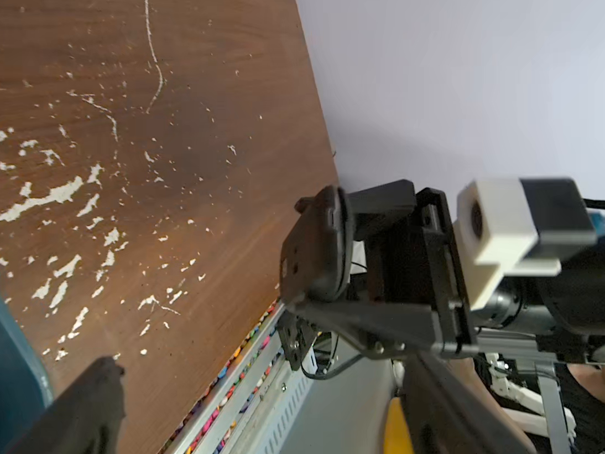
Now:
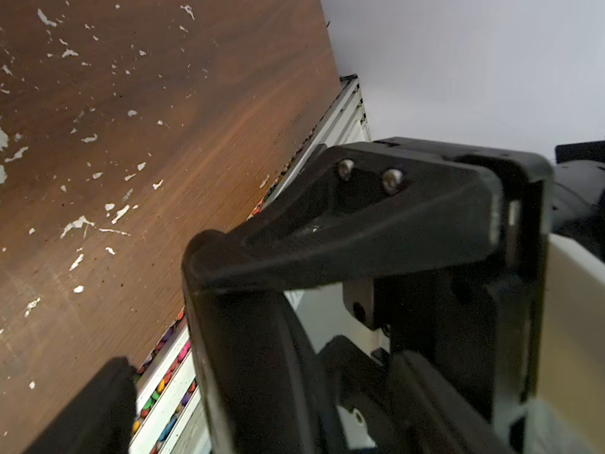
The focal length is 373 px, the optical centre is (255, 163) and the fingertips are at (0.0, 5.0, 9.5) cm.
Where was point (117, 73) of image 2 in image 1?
[184, 193]
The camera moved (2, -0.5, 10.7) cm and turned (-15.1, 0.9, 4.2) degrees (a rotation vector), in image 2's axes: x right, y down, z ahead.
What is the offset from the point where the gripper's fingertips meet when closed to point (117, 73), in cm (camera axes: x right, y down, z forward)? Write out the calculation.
In image 1: (184, 193)
Lens distortion: small
Without the rotation = (184, 193) rotated by (15.1, -0.9, -4.2) degrees = (176, 99)
Disparity in x = 176 - 117 = 59 px
Pixels from centre = 176 - 255 = -79 px
Depth = (focal length * move right - pixels from centre * move ahead) / disparity = (373 * 2 - (-79) * 10.7) / 59 = (746 - (-845.3)) / 59 = 1591.3 / 59 = 27.0 cm
Right of the camera: about -9.9 cm
Down from the camera: about -6.1 cm
Offset = (right, down, depth) - fingertips = (-9.9, -6.1, 27.0) - (0.0, 5.0, 9.5) = (-9.9, -11.1, 17.5) cm
Is that point where the fingertips would close? no
